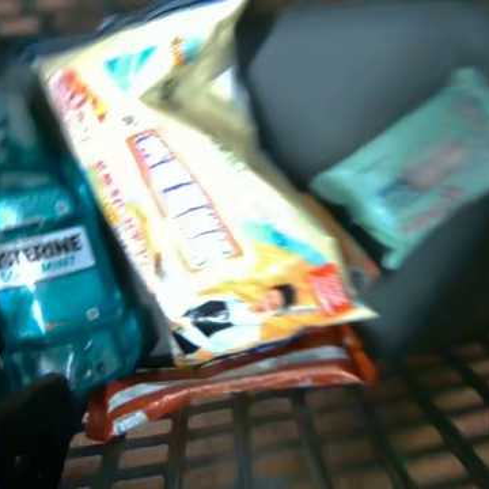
Does the right side of the frame lie nearer to the teal soft packet at pixel x=454, y=151 than the left side does?
Answer: yes
If the gripper moves left in the camera's view, relative to the teal Listerine mouthwash bottle at pixel x=69, y=332 is it heading toward it or away from it?
Answer: toward it
If someone slid the teal Listerine mouthwash bottle at pixel x=69, y=332 farther out on the gripper's same side, would it move right or left as seen by the camera?
Answer: left
